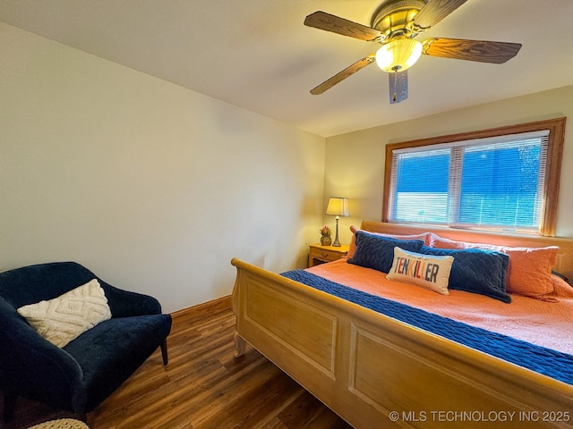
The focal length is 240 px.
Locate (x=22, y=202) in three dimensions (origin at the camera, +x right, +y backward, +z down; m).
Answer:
(-1.86, -1.66, -0.09)

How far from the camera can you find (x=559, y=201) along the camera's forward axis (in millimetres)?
2162

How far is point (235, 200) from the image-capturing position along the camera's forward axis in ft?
9.46

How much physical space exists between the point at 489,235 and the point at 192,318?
3.16 metres

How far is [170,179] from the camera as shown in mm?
2352

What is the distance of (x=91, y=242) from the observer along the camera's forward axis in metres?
1.95

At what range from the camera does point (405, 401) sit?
101 cm

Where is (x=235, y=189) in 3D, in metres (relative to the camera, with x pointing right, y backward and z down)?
(-0.62, -2.87, -0.30)

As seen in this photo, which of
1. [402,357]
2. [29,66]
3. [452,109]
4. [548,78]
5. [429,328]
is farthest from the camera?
[452,109]

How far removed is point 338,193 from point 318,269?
5.96 ft

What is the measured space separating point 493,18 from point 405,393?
2.11m

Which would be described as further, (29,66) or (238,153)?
(238,153)

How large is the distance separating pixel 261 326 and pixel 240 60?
210cm

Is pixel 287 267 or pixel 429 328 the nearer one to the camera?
pixel 429 328

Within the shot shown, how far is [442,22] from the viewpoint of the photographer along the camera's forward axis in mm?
1461

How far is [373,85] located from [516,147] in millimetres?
1607

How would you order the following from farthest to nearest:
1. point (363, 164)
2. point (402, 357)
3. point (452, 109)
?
1. point (363, 164)
2. point (452, 109)
3. point (402, 357)

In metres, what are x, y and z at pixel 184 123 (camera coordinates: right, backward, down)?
(-1.04, -2.41, -0.93)

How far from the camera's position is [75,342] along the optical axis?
142cm

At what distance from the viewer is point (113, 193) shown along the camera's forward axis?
6.68 ft

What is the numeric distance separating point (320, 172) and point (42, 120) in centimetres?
325

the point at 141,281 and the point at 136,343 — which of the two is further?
the point at 141,281

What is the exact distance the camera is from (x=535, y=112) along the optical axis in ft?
7.41
